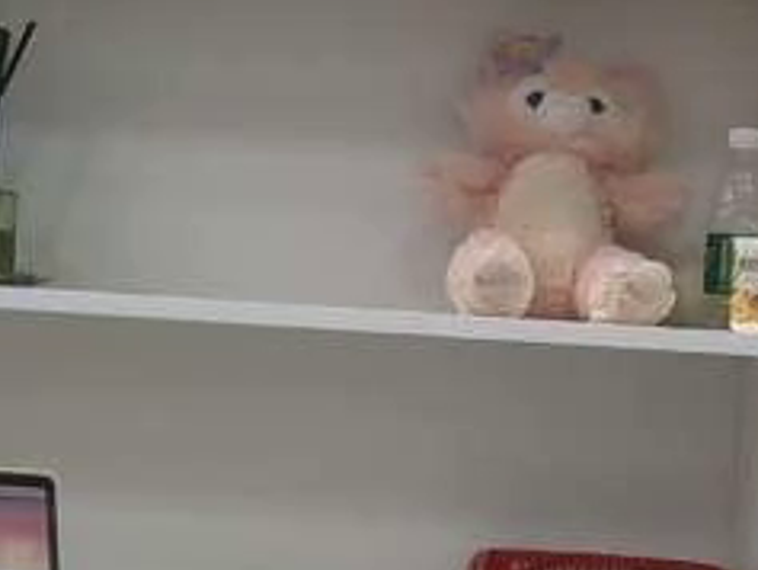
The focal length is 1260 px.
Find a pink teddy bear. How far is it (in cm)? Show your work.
Position in the image: (558, 184)
Edge pixels: (433, 171), (678, 184)
Span in pixels = √((678 − 433)² + (184 − 171)²) = 245 px
Real span ≈ 22.1 cm
Distance = focal length × real span / span in pixels = 1260 × 22.1 / 245 = 113.7 cm
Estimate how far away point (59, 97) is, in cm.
124.2
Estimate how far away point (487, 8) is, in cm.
122.4
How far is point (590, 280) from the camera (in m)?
1.061
